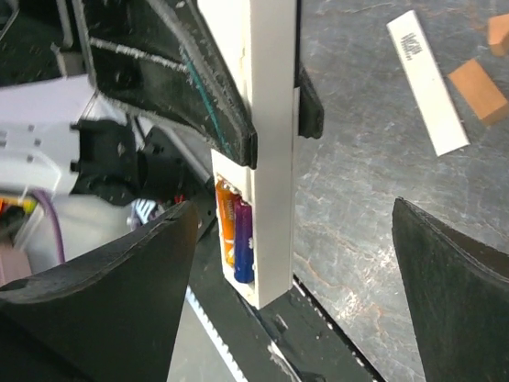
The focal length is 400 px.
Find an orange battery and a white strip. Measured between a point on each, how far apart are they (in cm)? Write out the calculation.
Orange battery: pixel (225, 194), depth ~ 15.6 cm
White strip: pixel (416, 56), depth ~ 38.1 cm
Offset across the image ~ 18.4 cm
Depth offset = 38.1 - 15.6 = 22.5 cm
Total distance = sqrt(offset across the image**2 + depth offset**2) = sqrt(18.4**2 + 22.5**2) = 29.1 cm
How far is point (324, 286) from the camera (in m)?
0.39
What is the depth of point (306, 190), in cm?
42.7
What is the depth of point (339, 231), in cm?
39.5
